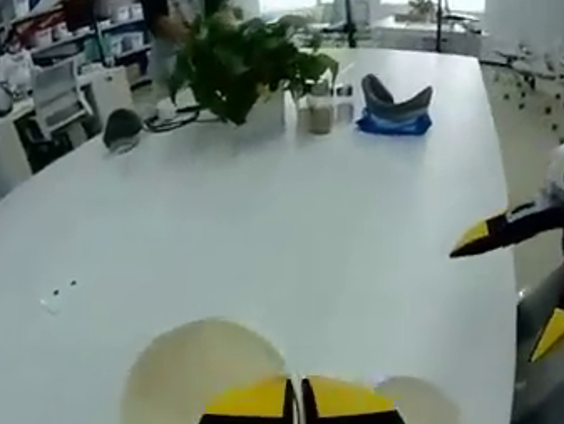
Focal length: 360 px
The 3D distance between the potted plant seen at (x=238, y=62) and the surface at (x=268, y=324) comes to 53.8 centimeters.
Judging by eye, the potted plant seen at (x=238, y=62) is 69.5 centimeters from the camera.
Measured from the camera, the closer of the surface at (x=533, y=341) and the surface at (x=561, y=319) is the surface at (x=561, y=319).
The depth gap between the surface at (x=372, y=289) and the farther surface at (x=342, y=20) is 180.8 centimeters.
